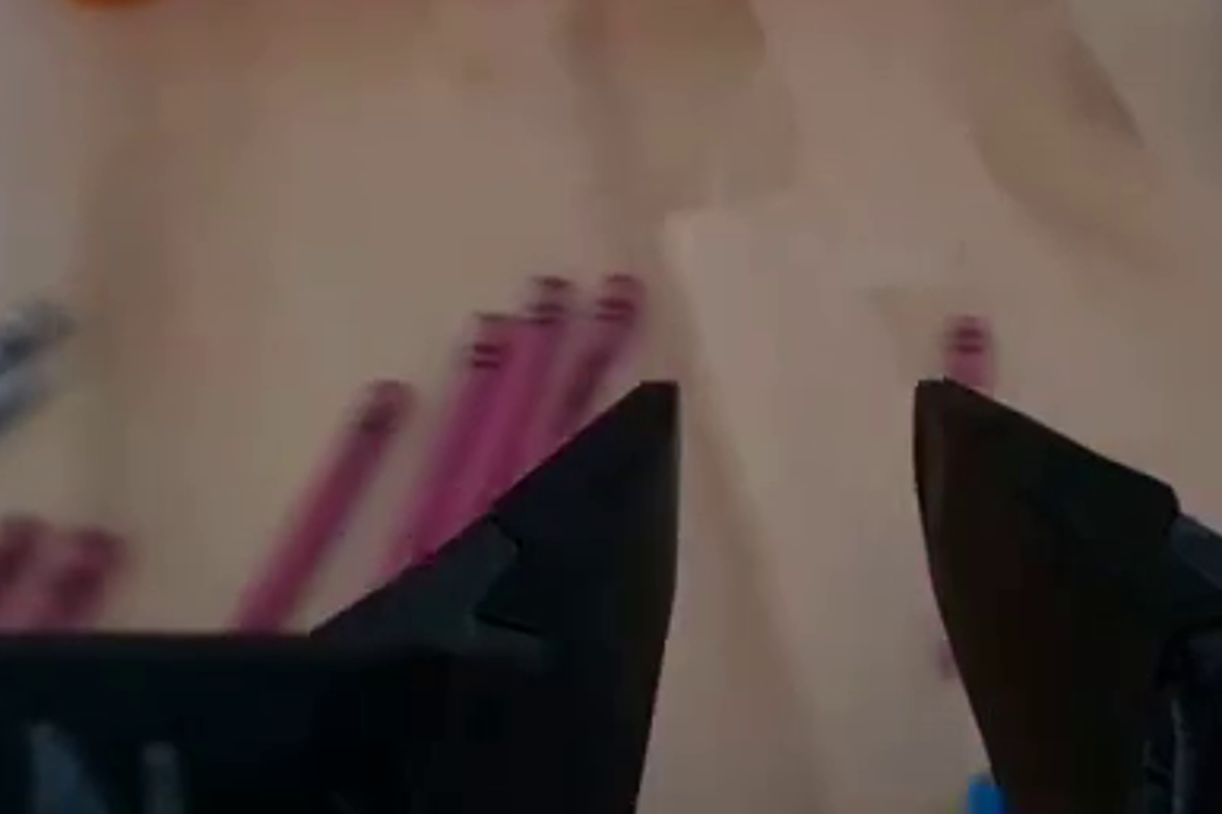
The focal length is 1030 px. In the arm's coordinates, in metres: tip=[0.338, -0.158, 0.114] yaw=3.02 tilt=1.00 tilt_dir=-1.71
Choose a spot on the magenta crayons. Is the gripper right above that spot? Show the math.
Magenta crayons: pixel (520, 365)
Spot straight below the gripper: (758, 710)
Offset right in the image ≈ -0.054 m
Offset up in the image ≈ 0.072 m
Image right, in the arm's axes = (cos(yaw), sin(yaw)) = (cos(3.02), sin(3.02)) = (-0.993, 0.121)
Image up, in the arm's axes = (-sin(yaw), cos(yaw)) = (-0.121, -0.993)
Move = offset right · image right + offset up · image up = -0.054 · (-0.993, 0.121) + 0.072 · (-0.121, -0.993) = (0.045, -0.078) m
Target = tip + move = (0.338, -0.158) + (0.045, -0.078) = (0.383, -0.236) m
Length of the move = √(0.045² + (-0.078)²) = 0.090 m
Lined up (within 0.02 m)? 0.090 ≥ 0.02, so no
